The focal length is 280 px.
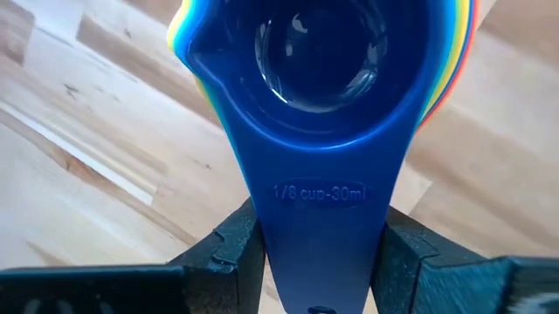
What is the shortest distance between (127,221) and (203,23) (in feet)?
0.728

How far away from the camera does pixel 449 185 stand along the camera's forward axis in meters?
0.180

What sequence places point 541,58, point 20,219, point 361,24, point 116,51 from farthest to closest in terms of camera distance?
point 20,219 → point 116,51 → point 541,58 → point 361,24

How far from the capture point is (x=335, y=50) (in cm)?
7.3

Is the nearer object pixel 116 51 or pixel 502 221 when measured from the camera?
pixel 502 221

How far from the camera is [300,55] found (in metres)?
0.074

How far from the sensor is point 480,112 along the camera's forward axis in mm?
169

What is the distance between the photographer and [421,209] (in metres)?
0.186

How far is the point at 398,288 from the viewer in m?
0.068

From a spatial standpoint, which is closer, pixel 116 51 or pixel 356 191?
pixel 356 191

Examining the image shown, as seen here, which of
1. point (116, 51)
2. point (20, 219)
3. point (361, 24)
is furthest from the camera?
point (20, 219)

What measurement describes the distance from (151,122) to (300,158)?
0.182 m

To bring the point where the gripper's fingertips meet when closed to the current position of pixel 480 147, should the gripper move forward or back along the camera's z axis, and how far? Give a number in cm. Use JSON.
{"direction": "forward", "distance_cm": 6.3}

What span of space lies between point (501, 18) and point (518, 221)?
0.402ft

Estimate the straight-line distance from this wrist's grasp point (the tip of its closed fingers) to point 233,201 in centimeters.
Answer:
11.6

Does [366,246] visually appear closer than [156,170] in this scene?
Yes

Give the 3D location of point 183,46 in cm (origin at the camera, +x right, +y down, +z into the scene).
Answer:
(-2.5, -2.7, 6.8)

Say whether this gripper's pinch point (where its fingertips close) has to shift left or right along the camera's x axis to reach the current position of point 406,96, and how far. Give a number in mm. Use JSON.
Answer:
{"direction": "right", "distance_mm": 17}

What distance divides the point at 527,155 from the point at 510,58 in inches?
2.31

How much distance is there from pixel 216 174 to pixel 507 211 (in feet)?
0.643

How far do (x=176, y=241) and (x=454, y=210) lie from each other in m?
0.206

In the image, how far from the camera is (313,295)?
98 mm

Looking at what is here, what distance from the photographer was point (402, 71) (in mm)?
66

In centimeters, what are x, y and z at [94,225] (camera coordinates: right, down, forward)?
(-16.6, 5.9, 24.5)

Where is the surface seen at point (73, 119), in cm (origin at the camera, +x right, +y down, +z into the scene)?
(-17.5, -3.2, 23.1)

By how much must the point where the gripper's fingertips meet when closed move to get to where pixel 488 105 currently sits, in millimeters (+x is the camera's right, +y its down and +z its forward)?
(111, -50, 59)

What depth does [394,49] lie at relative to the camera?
0.218ft
